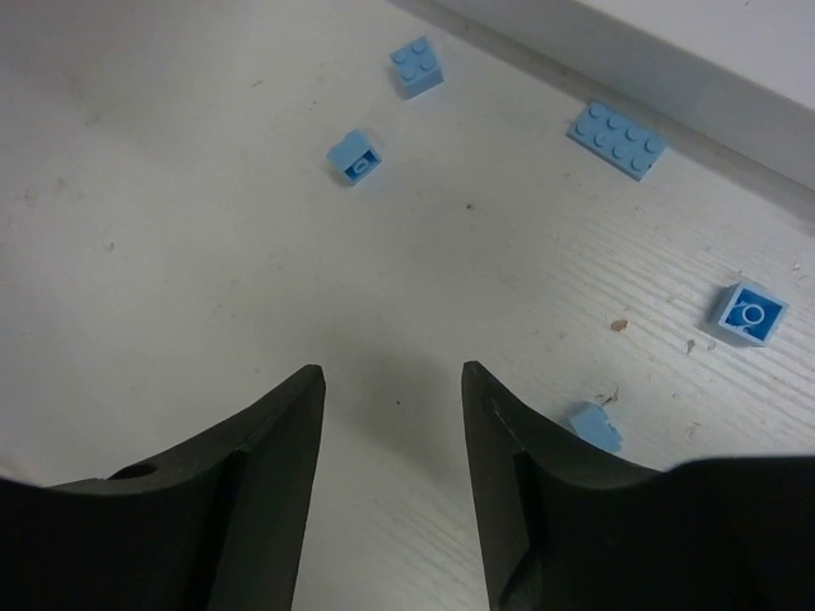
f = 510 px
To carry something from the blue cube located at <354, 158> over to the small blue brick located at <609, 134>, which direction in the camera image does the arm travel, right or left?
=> right
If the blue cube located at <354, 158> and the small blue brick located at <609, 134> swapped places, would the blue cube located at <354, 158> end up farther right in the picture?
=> yes
